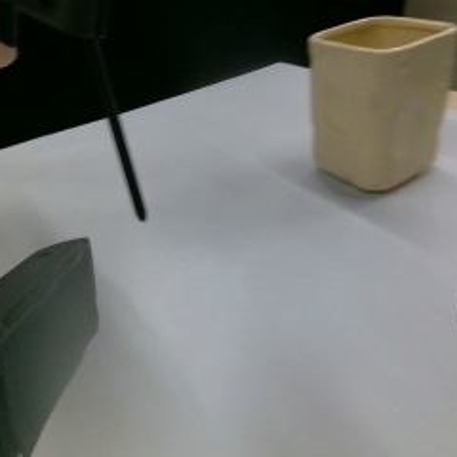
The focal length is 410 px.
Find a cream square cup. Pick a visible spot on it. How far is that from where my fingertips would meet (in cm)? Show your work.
Where the fingertips would meet: pixel (275, 259), depth ≈ 11.2 cm
Cream square cup: pixel (381, 58), depth ≈ 25.4 cm
Ahead = object depth - fingertip depth = 25.4 - 11.2 = 14.2 cm
Right of the fingertips ≈ 7.7 cm
Down from the fingertips ≈ -11.4 cm
Distance = √(ahead² + right² + down²) = √(14.2² + 7.7² + (-11.4)²) = 19.8 cm
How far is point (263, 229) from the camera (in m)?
0.301
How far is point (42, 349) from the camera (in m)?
0.071
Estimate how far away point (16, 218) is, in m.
0.356
